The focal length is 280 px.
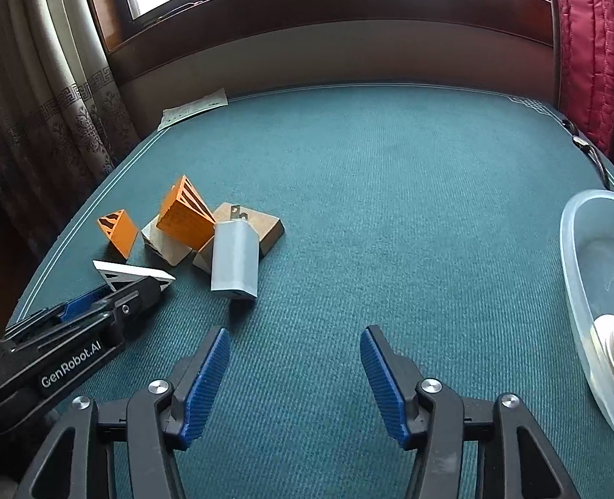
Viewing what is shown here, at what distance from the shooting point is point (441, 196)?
0.215m

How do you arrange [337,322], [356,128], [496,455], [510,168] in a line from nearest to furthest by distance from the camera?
1. [496,455]
2. [337,322]
3. [510,168]
4. [356,128]

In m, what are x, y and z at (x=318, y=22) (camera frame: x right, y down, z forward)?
(0.028, -0.439, 0.419)

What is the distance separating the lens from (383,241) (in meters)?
0.193

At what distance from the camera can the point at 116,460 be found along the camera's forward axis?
108 millimetres

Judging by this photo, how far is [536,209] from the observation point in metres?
0.188

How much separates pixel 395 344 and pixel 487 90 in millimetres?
519

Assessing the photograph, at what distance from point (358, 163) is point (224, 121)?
267mm

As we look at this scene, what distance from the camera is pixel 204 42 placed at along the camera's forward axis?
471 millimetres

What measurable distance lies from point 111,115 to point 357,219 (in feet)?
2.443

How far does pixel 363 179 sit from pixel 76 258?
1.066ft

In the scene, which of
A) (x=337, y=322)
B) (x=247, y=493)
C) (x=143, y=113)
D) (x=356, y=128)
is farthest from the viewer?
(x=143, y=113)

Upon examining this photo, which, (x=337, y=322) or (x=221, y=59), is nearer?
(x=337, y=322)

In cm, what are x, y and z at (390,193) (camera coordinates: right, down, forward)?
(7.0, -4.7, 22.7)

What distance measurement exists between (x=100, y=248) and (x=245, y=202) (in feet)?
0.573

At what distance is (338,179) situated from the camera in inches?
9.88

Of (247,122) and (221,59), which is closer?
(247,122)

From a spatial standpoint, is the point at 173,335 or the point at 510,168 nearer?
the point at 173,335

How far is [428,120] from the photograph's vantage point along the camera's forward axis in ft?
1.027

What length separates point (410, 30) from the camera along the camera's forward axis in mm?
392

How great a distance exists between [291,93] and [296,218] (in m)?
0.340

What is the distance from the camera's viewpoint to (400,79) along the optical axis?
17.54 inches

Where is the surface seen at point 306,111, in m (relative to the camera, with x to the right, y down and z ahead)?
(0.001, -0.199, 0.376)
